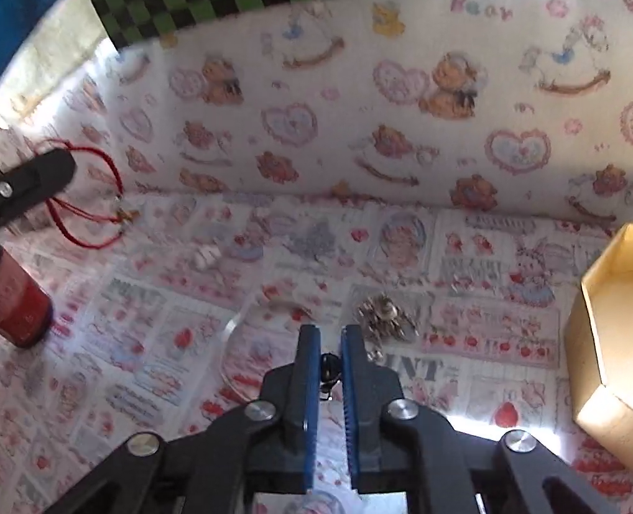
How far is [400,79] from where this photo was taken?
16.9cm

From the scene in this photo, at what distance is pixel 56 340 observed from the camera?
0.237 metres

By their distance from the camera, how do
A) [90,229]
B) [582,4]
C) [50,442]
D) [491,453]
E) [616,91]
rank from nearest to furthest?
[491,453], [582,4], [616,91], [50,442], [90,229]

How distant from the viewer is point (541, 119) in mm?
157

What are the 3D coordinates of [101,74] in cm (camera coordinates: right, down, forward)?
(-16.1, -13.2, 22.6)

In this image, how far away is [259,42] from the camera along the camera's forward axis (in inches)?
6.95

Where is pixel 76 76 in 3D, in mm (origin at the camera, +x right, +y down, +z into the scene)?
(-194, -140, 234)

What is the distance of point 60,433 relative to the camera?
18.3 centimetres

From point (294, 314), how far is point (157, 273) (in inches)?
4.26

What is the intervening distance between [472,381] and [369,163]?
0.138m

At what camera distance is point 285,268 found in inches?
9.06

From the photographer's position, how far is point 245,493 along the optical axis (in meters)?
0.061

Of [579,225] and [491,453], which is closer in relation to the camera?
[491,453]

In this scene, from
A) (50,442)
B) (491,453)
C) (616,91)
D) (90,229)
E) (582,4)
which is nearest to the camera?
(491,453)

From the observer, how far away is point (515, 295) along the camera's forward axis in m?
0.180

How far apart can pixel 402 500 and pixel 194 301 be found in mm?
162

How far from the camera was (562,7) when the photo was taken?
0.110 m

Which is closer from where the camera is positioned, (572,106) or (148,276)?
(572,106)

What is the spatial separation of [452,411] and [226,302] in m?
0.140

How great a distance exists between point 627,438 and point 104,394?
0.266 metres

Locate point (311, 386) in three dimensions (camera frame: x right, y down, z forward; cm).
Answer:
(-0.1, 3.3, 9.3)

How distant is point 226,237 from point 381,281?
111 mm

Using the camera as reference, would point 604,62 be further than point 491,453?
Yes
